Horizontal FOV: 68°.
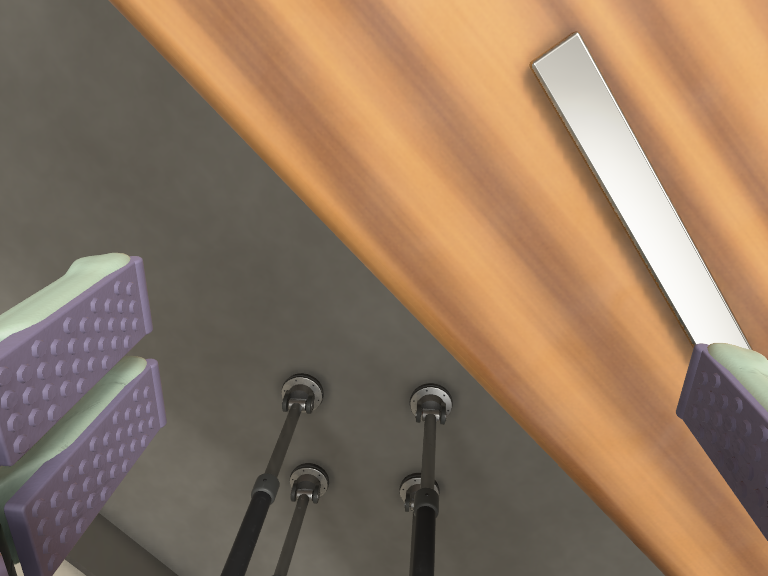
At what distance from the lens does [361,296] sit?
1236mm

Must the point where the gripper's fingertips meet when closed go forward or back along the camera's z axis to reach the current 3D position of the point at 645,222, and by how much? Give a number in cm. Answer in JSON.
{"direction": "forward", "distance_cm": 14.2}

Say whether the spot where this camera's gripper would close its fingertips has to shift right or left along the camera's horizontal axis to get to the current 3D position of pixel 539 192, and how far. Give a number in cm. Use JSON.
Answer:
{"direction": "right", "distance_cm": 6.9}

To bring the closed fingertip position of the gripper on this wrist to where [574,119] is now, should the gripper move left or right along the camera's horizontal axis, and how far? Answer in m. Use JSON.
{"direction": "right", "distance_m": 0.079}

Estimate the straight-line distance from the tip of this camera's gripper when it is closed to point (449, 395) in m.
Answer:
1.188

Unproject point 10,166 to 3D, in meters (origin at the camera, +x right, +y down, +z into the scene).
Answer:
(-0.781, -0.254, 1.200)

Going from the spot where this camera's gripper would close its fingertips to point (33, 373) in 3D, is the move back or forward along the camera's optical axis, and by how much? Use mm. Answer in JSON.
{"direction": "back", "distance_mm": 38}

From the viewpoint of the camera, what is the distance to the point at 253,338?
4.260 ft

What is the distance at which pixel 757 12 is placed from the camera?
9.63 inches

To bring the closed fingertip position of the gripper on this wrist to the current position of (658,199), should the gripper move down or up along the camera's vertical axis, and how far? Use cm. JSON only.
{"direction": "up", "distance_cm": 5.8}

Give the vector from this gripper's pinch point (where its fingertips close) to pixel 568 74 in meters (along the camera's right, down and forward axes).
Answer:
(0.075, -0.111, 0.121)

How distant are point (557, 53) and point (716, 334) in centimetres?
16.2

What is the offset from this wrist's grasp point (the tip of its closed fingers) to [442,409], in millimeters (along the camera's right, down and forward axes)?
(121, 249, 1120)

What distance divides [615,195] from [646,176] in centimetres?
1.6

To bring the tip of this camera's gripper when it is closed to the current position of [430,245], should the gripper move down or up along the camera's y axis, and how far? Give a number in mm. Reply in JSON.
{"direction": "up", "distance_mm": 38}

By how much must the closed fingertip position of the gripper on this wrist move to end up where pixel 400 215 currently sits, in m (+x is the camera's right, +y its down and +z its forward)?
(0.002, -0.053, 0.160)

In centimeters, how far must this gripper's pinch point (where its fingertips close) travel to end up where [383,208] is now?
16.9

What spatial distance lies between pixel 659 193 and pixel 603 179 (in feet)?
0.088

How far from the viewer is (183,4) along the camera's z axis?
264mm

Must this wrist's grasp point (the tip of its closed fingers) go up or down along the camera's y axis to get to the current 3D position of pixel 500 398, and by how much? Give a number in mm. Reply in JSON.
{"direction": "down", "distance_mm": 47}
